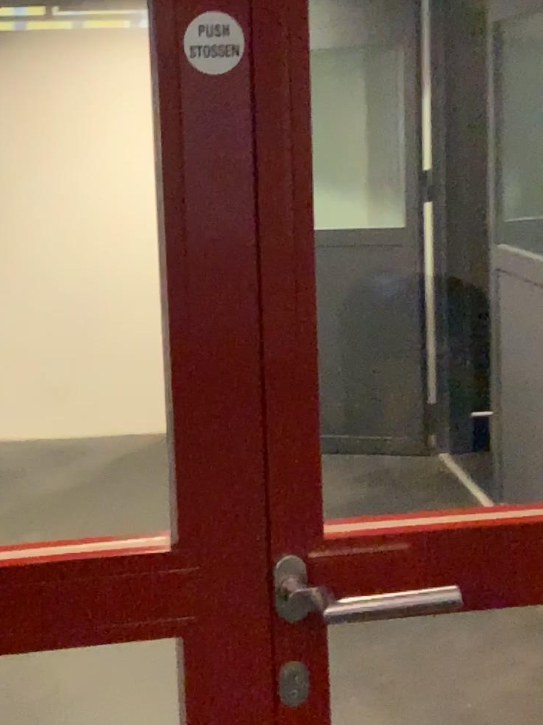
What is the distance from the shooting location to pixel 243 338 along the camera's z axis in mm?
1160

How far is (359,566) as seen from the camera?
1.24 m

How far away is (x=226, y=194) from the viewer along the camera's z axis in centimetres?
114

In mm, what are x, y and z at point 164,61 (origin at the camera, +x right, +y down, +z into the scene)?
(-102, -291, 1117)

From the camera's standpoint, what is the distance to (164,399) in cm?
116

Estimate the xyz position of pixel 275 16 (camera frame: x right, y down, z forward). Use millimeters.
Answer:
(5, -330, 1109)

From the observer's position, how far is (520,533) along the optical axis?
128 cm

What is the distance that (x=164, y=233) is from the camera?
1137 millimetres

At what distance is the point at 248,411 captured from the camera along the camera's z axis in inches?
46.3

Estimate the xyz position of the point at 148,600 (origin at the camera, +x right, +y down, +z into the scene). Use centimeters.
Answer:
(-12, 24, 120)

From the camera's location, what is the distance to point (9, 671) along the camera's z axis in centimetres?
345

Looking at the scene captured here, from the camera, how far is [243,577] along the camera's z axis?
3.98 feet
